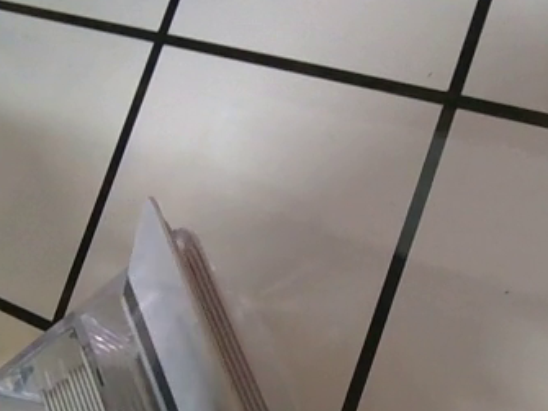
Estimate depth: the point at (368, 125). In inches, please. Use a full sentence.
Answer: The point at (368, 125) has a depth from the camera of 7.1 inches.
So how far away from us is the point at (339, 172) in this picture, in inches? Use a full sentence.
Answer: The camera sees the point at (339, 172) at a depth of 7.2 inches.
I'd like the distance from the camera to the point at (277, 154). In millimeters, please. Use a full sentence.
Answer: The point at (277, 154) appears at a camera distance of 191 millimeters.
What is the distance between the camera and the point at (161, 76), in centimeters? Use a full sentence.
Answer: The z-distance from the camera to the point at (161, 76) is 21.4 centimeters.
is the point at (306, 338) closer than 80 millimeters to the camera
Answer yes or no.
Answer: No.
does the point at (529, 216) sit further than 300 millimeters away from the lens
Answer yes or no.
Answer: No.
